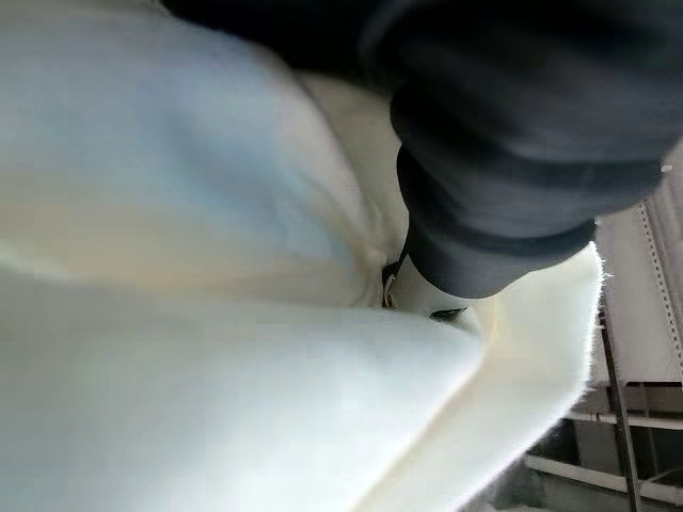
Operator: Depth of pixel (156, 312) from the viewer? Spell it out.
Robot: Four inches.
Operator: Find the depth of pixel (287, 412). Spell it out.
Robot: Three inches.
Operator: From the viewpoint of this shot, is pixel (249, 467) under 5.4 inches away? (yes/no)
Robot: Yes.
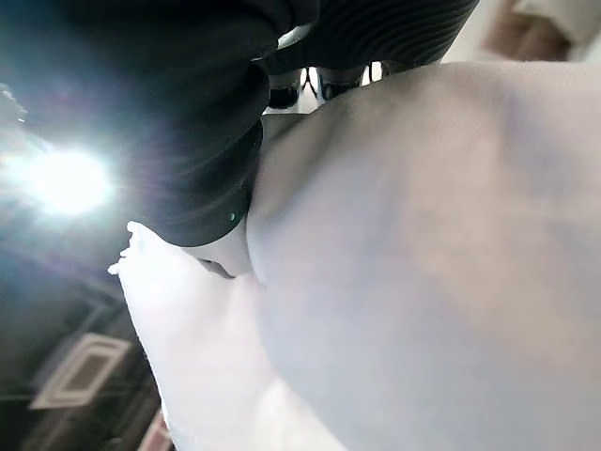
Operator: Depth of pixel (467, 157) from the viewer? Spell it out.
Robot: Three inches.
Operator: Find the depth of pixel (476, 142). Spell it out.
Robot: Three inches.
Operator: From the viewpoint of this shot, is pixel (331, 234) under 7.3 inches away? (yes/no)
Robot: Yes.
